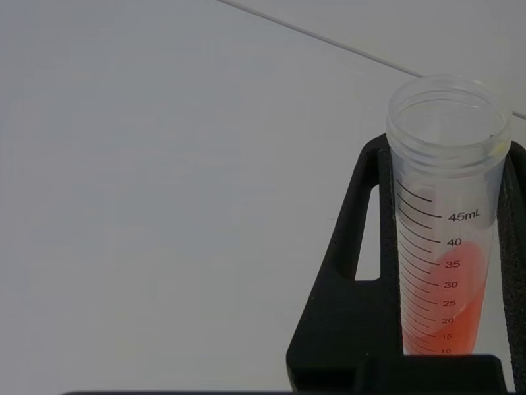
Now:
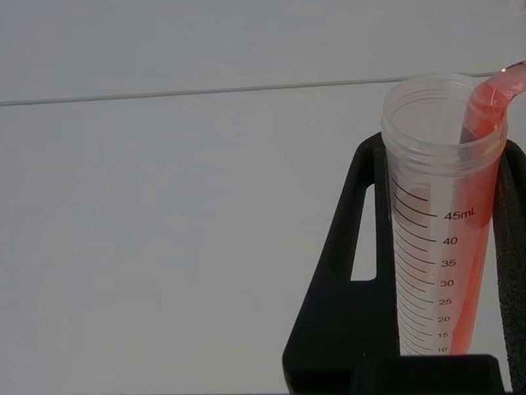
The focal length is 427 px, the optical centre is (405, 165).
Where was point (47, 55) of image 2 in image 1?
out of view
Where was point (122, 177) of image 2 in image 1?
[134, 63]
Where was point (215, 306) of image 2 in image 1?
[200, 237]
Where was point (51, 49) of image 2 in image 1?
out of view
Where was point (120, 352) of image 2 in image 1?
[78, 249]
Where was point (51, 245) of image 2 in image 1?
[24, 104]
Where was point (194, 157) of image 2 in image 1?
[220, 76]
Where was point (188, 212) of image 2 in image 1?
[198, 129]
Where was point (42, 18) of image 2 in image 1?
out of view
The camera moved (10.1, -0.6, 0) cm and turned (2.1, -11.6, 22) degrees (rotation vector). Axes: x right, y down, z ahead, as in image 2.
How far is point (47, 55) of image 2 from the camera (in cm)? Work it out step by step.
Same point in image 1: out of view, so can't triangulate
Estimated depth ≈ 44.7 cm
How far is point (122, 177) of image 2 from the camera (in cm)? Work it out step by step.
Same point in image 1: (134, 63)
Lens distortion: small
Without the rotation = (134, 63) rotated by (-2.1, 11.6, -22) degrees = (229, 170)
Parallax in x = 229 - 122 = 107 px
Pixels from centre = 229 - 405 = -176 px
Depth = (focal length * move right - pixels from centre * move ahead) / parallax = (427 * 10.1 - (-176) * 0) / 107 = (4312.7 - 0) / 107 = 4312.7 / 107 = 40.3 cm
